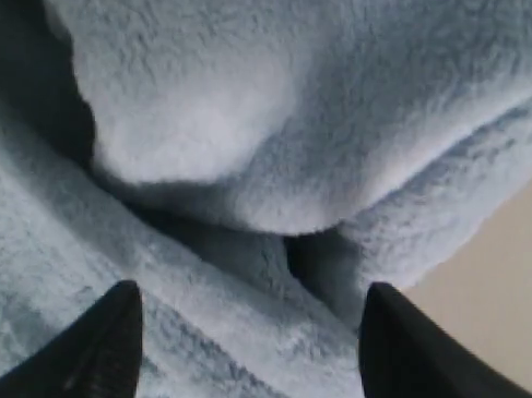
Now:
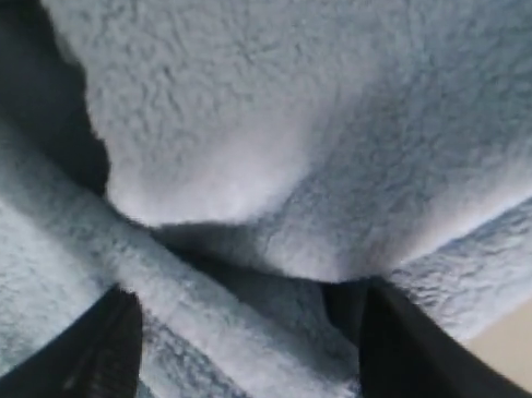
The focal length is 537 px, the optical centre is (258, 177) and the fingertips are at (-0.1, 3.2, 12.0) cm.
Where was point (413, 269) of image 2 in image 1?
[358, 221]
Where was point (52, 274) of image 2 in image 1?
[46, 237]
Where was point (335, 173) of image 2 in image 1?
[291, 135]
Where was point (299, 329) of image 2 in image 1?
[263, 279]
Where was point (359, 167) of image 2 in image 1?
[311, 128]
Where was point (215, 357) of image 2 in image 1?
[183, 311]
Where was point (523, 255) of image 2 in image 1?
[447, 203]
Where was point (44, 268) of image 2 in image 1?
[38, 232]
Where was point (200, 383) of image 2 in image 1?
[172, 334]
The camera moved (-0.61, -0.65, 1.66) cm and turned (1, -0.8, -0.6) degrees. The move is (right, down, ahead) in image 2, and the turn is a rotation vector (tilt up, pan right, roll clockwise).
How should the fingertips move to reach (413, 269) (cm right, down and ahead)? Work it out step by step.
Same point in image 1: (358, 221)
Lens distortion: small
Without the rotation = (358, 221) rotated by (-1, 0.8, 0.6) degrees = (365, 232)
Shift in x = 365 − 413 = -48 px
Pixels from centre = 365 − 258 = 107 px
Depth = (focal length × move right − pixels from centre × move ahead) ÷ shift = (537 × (-0.61) − 107 × 1.66) ÷ (-48) = (-327.57 − 177.62) ÷ (-48) = -505.19 ÷ (-48) = 10.5 cm
Right of the camera = (x − centre x) × depth ÷ focal length = (413 − 258) × 10.5 ÷ 537 = 3.0 cm
Down from the camera = (y − centre y) × depth ÷ focal length = (269 − 177) × 10.5 ÷ 537 = 1.8 cm
From the fingertips = (right, down, depth) − fingertips = (3.0, 1.8, 10.5) − (-0.1, 3.2, 12.0) = (3.1, -1.4, -1.5) cm
Between the fingers? no
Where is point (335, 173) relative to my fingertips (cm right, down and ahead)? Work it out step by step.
Same point in image 1: (291, 135)
Lens distortion: small
Without the rotation = (291, 135) rotated by (-1, 0.8, 0.6) degrees = (299, 145)
Shift in x = 299 − 335 = -36 px
Pixels from centre = 299 − 258 = 41 px
Depth = (focal length × move right − pixels from centre × move ahead) ÷ shift = (537 × (-0.61) − 41 × 1.66) ÷ (-36) = (-327.57 − 68.06) ÷ (-36) = -395.63 ÷ (-36) = 11.0 cm
Right of the camera = (x − centre x) × depth ÷ focal length = (335 − 258) × 11.0 ÷ 537 = 1.6 cm
Down from the camera = (y − centre y) × depth ÷ focal length = (173 − 177) × 11.0 ÷ 537 = -0.1 cm
From the fingertips = (right, down, depth) − fingertips = (1.6, -0.1, 11.0) − (-0.1, 3.2, 12.0) = (1.7, -3.3, -1.0) cm
Between the fingers? no
